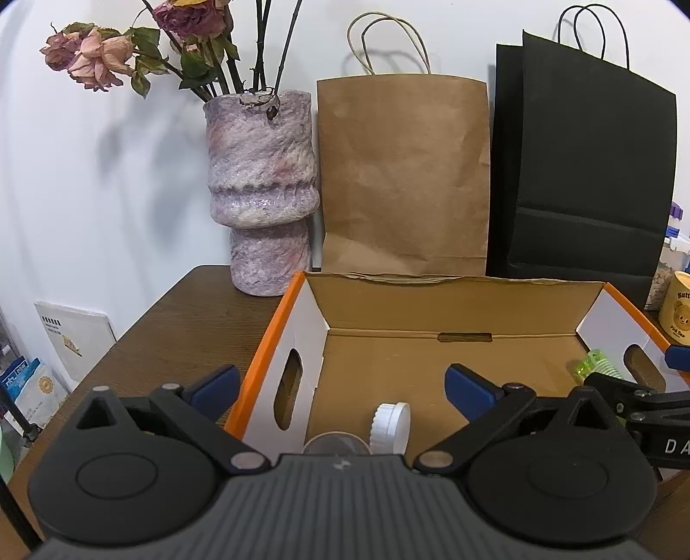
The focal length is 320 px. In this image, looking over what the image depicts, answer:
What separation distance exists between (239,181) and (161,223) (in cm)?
28.0

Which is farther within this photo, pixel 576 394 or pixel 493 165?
pixel 493 165

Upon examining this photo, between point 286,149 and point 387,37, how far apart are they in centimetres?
21.2

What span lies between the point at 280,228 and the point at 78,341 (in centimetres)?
80.3

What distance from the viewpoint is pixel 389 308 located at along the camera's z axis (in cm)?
30.2

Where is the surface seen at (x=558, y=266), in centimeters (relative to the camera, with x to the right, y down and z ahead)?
(25.2, -2.5, 31.5)

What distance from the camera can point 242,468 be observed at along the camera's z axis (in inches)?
2.20

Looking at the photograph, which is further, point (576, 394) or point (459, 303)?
point (459, 303)

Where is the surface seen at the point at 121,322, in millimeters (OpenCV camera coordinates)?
(-523, 82, 627)

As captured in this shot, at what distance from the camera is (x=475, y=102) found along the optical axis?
0.990ft

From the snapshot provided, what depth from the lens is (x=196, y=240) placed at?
1.629ft

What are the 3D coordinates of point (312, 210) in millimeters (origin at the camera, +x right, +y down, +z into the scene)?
(-35, -89, 359)

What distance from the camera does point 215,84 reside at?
0.30 meters

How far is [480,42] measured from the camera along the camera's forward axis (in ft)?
0.98

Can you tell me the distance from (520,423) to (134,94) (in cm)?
62.3

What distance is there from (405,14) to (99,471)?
48.3cm

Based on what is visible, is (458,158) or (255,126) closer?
(255,126)

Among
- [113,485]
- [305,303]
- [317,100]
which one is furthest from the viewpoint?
[317,100]

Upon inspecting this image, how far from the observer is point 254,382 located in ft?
0.54

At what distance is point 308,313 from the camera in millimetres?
275

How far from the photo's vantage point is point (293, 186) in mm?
329

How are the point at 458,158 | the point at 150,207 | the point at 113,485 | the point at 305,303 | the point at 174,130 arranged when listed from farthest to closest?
the point at 150,207, the point at 174,130, the point at 458,158, the point at 305,303, the point at 113,485

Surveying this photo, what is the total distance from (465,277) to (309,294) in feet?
0.47
